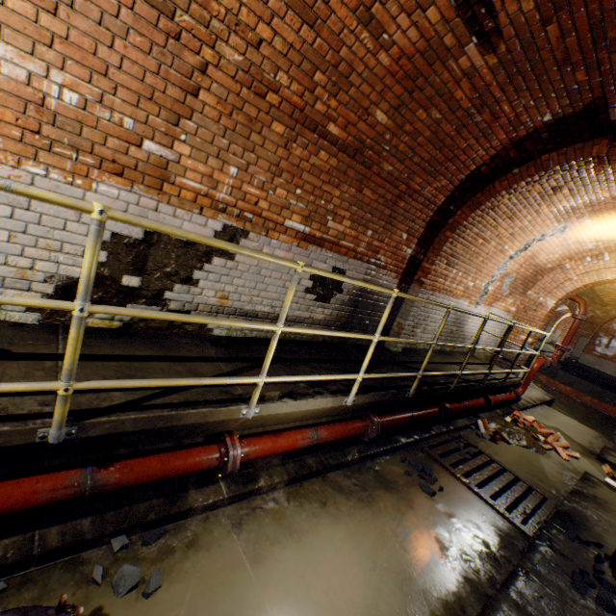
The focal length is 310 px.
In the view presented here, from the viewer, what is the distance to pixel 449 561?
2969mm

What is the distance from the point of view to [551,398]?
1065cm

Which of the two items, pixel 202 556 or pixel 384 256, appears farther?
pixel 384 256

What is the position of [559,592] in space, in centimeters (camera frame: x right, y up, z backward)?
(235, -266, -288)

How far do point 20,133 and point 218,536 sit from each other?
3325mm

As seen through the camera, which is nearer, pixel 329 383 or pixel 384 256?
pixel 329 383

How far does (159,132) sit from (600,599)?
5746 mm

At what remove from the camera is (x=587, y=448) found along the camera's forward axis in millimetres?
7422

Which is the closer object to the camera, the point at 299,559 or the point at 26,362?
the point at 26,362

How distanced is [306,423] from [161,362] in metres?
1.70

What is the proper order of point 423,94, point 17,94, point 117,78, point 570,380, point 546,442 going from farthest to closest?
point 570,380
point 546,442
point 423,94
point 117,78
point 17,94

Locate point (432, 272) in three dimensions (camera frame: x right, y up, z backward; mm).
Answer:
(2229, 628, -5508)

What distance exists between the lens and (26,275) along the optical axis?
8.14ft

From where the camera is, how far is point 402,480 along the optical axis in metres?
3.89

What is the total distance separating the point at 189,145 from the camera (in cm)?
276

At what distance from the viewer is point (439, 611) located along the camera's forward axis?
248 centimetres

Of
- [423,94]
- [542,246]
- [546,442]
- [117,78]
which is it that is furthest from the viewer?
[542,246]

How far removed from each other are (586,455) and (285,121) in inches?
360

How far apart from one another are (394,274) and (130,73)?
4.24 m

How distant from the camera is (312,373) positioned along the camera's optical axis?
357cm

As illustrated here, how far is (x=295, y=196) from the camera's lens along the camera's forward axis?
11.7 ft

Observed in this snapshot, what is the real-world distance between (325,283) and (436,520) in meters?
3.09

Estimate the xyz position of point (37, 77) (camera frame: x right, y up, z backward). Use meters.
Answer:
(-1.84, 1.57, -2.10)
